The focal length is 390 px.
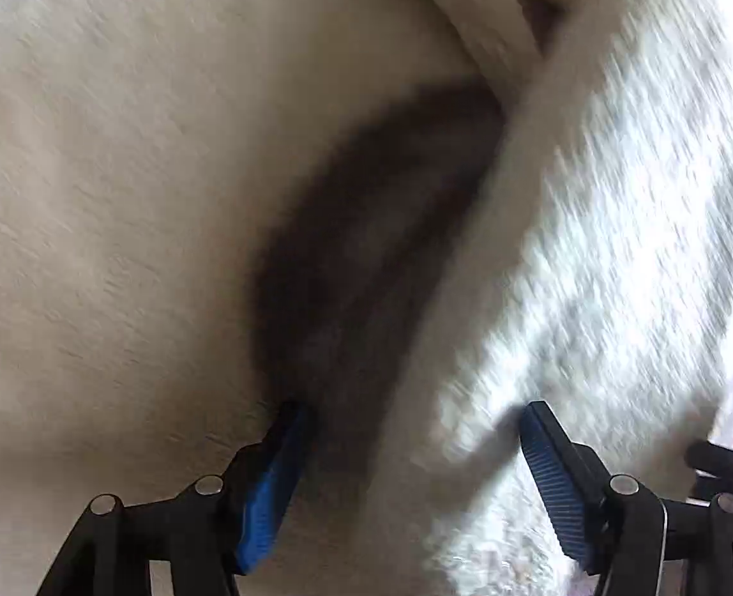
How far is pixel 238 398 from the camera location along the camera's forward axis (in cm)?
10.5

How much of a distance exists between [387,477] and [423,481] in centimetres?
1.1

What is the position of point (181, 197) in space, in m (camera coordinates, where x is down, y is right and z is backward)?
(-0.026, -0.049, -0.092)

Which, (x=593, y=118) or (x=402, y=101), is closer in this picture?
(x=593, y=118)

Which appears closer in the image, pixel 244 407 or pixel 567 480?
pixel 567 480

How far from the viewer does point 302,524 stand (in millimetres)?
115

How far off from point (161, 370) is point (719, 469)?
27.5 centimetres

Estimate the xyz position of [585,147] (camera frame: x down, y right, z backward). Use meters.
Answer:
(-0.039, 0.055, -0.082)

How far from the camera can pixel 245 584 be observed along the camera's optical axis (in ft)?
0.364

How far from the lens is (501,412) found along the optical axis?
0.098 m

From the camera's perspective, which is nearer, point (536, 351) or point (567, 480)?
point (567, 480)

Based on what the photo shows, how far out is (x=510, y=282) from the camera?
3.52 inches

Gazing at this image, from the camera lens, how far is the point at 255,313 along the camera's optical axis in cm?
10.4

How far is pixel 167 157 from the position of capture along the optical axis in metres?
0.089

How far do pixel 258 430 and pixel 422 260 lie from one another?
0.071 m

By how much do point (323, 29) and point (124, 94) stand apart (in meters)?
0.062

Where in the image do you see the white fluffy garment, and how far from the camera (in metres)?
[601, 252], 0.094 metres

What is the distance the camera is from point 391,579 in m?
0.100
